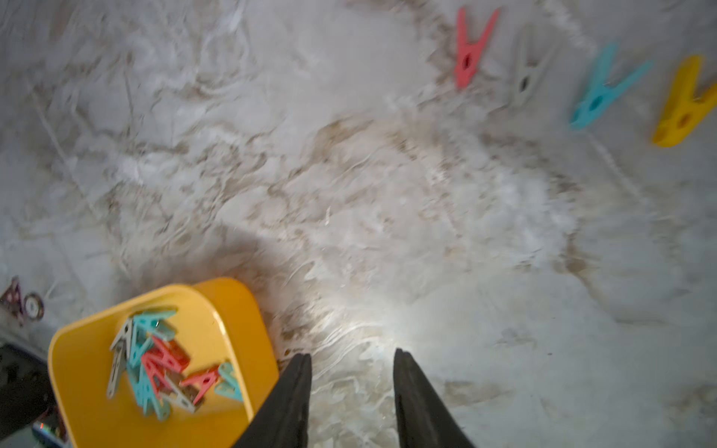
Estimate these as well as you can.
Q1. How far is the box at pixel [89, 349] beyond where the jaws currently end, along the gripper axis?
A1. about 0.141 m

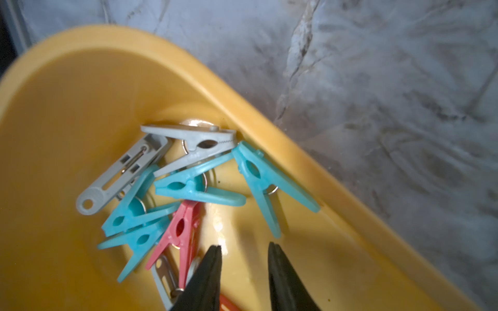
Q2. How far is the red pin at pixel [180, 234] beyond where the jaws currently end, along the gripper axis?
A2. about 0.014 m

